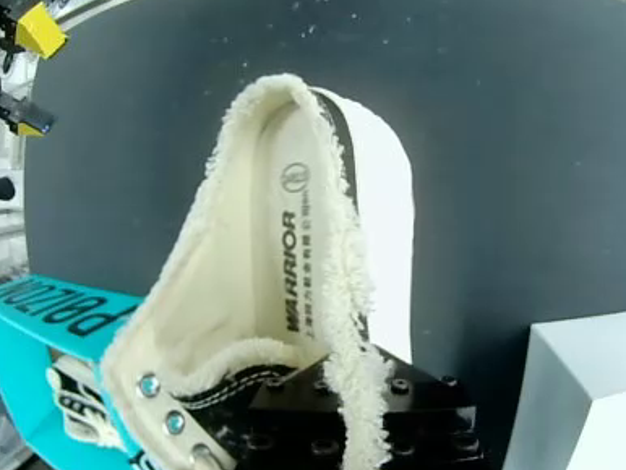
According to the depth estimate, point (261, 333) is 13.7 centimeters from the camera.
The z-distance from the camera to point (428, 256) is 30.4 centimeters.
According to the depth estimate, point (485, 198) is 28.2 centimeters from the camera.
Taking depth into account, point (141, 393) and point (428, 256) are 27.0 centimeters apart.
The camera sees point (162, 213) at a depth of 37.1 centimeters.
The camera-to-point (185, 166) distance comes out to 35.4 centimeters.
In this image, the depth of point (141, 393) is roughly 9.0 centimeters.
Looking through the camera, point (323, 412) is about 7.7 centimeters away.
